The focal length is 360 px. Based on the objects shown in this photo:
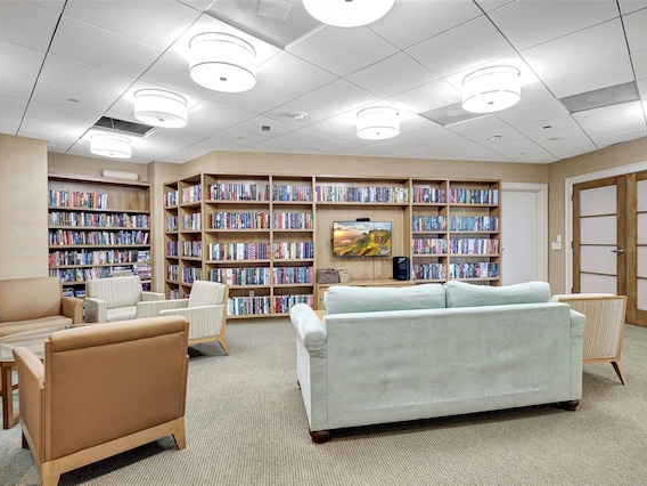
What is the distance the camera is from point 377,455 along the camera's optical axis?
1.99m

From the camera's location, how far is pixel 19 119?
410 cm

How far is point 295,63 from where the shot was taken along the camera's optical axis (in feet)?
9.12

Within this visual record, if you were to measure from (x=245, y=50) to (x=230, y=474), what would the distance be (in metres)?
2.60

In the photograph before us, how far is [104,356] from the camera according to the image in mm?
1795

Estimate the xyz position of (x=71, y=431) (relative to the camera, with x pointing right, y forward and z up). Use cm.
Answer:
(-120, 177, -90)

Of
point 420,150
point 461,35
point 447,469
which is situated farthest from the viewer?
point 420,150

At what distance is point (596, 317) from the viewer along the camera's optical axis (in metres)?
2.78

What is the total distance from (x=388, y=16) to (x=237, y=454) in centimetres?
274

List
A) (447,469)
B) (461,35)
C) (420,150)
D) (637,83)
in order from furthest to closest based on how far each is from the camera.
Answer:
(420,150)
(637,83)
(461,35)
(447,469)

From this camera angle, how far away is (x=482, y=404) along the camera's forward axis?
2.27m

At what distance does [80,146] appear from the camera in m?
5.32

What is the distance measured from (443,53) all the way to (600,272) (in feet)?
15.4

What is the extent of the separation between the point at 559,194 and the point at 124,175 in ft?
24.3

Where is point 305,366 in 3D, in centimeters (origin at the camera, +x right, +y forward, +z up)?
(-11, 226, -78)

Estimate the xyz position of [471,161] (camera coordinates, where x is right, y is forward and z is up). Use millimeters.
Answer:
(2545, 6064, 1400)

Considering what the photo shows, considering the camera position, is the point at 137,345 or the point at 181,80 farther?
the point at 181,80

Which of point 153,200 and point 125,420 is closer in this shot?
point 125,420

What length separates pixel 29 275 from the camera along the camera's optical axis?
15.6ft

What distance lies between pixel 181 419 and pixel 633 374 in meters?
3.68

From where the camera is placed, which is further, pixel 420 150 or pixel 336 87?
pixel 420 150

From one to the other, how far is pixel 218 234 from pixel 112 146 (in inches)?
68.7

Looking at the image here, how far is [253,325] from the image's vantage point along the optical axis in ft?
16.9
